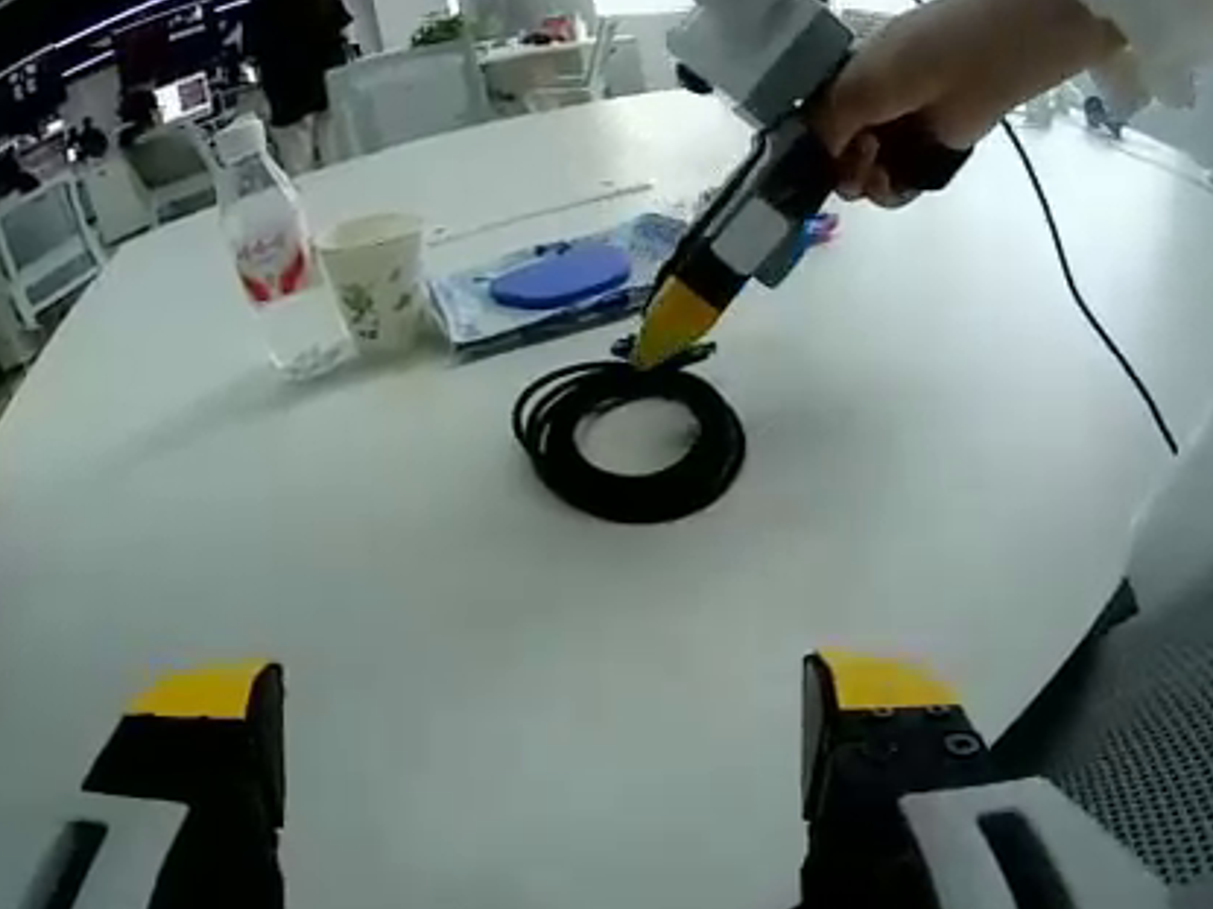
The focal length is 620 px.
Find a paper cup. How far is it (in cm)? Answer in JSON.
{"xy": [369, 252], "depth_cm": 36.2}
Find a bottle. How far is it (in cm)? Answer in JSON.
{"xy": [261, 208], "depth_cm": 33.9}
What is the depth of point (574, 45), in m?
3.241
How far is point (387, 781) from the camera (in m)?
0.175
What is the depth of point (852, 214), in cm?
51.5
